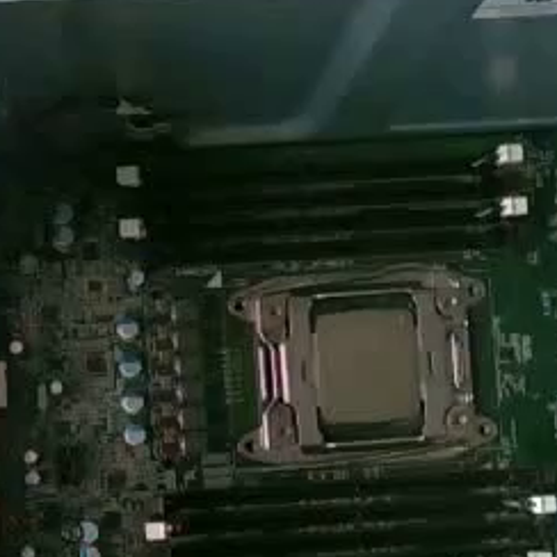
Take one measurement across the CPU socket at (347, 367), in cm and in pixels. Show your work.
True size ≈ 8.3 cm
Edges: (262, 374), (471, 358)
Size in the image = sqrt((471 - 262)^2 + (374 - 358)^2) = 210 px
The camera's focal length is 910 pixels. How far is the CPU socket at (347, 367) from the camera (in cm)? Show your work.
Depth = focal length * true size / size in the image = 910 * 8.3 / 210 = 36.0 cm
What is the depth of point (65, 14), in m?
0.226
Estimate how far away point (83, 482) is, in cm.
35.5
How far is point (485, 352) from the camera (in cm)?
36.1
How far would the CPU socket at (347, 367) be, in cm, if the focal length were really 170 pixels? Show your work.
Depth = focal length * true size / size in the image = 170 * 8.3 / 210 = 6.7 cm
